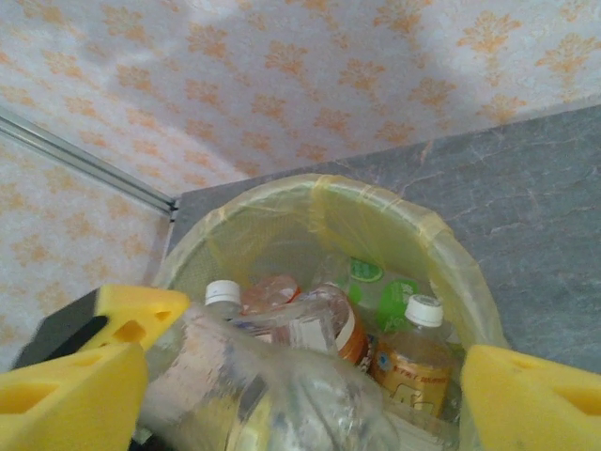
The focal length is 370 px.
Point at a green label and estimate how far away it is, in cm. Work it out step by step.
Pixel: (363, 272)
Edge pixels: (350, 267), (381, 278)
Apparent span = sqrt((381 - 350)^2 + (278 - 267)^2) = 33 px
True span ≈ 3.2 cm
Depth = focal length * true span / apparent span = 370 * 3.2 / 33 = 35.9 cm
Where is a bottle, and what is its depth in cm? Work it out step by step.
Pixel: (411, 365)
Edge pixels: (381, 340), (452, 363)
Apparent span = sqrt((452 - 381)^2 + (363 - 340)^2) = 75 px
True span ≈ 6.0 cm
Depth = focal length * true span / apparent span = 370 * 6.0 / 75 = 29.6 cm
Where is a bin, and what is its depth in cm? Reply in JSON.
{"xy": [280, 225], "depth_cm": 30.9}
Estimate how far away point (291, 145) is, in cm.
60.9
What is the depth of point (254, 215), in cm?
29.3
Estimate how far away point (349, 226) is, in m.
0.293
